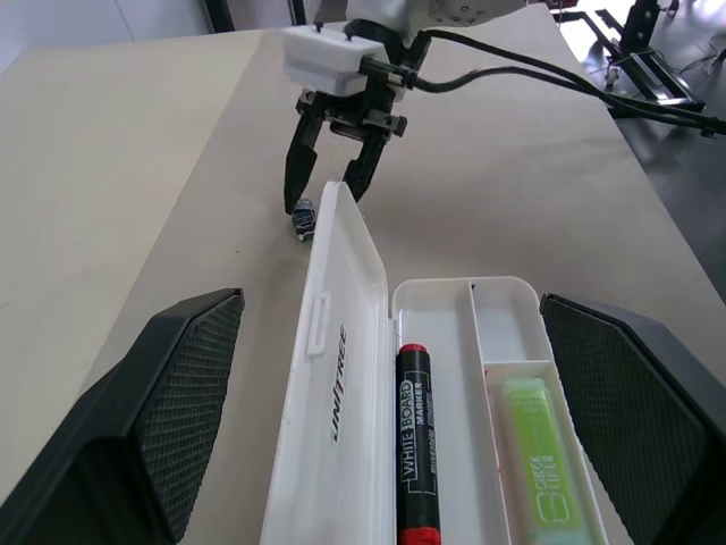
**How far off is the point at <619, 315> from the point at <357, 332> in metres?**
0.152 metres.

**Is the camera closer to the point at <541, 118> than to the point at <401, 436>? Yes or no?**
No.

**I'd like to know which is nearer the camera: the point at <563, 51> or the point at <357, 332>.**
The point at <357, 332>.

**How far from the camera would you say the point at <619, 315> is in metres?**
0.078 metres.

